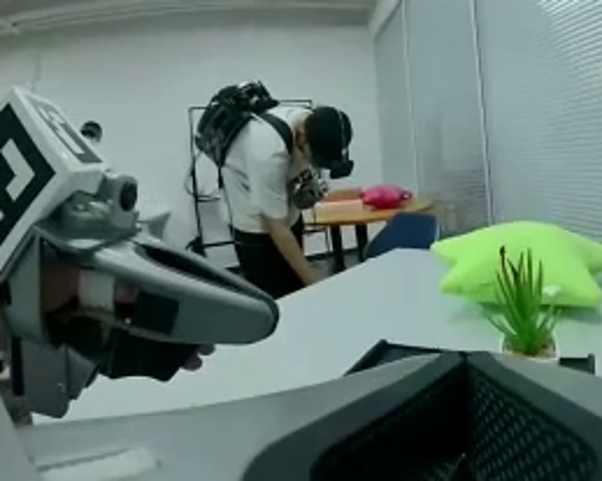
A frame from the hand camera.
**Question:** Can you tell me which is farther away, point (182, 310) or point (335, 40)?
**Answer:** point (335, 40)

**Question:** Can you tell me which is farther away, point (468, 203) or point (377, 84)?
**Answer:** point (377, 84)

**Question:** Can you tell me which is farther away, point (547, 89) or point (303, 45)?
**Answer:** point (303, 45)

**Question:** Would you say point (435, 189) lies more than 1m from where the camera is? Yes or no?
**Answer:** yes

**Question:** How long would a straight line from point (335, 40) to point (468, 203) be? [m]
**Answer:** 2.71m

**Question:** What is the distance between point (547, 89) and point (182, 310), measured point to point? [m]
**Answer:** 1.31m

